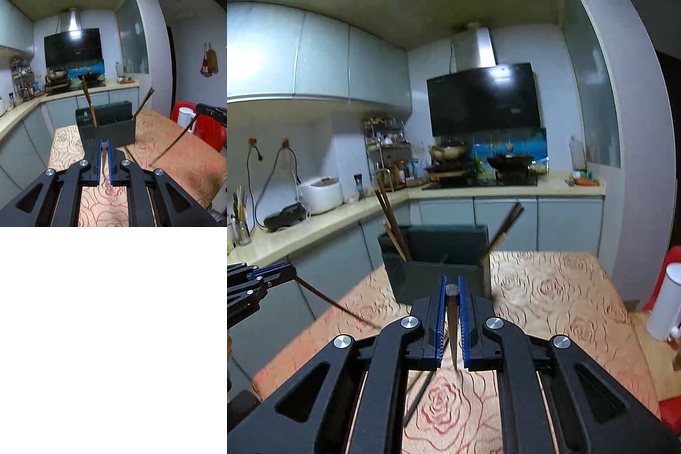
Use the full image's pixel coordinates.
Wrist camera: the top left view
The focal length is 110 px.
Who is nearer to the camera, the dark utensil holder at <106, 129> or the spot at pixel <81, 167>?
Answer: That would be the spot at pixel <81, 167>.
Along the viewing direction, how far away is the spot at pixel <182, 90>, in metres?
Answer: About 1.982 m from the camera.
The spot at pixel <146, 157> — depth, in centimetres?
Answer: The spot at pixel <146, 157> sits about 35.4 cm away.
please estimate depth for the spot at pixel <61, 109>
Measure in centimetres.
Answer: 112.7 cm or so.
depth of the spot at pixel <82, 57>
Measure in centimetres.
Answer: Maybe 136.2 cm.
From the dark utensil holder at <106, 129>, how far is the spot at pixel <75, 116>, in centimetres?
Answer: Roughly 11.4 cm.
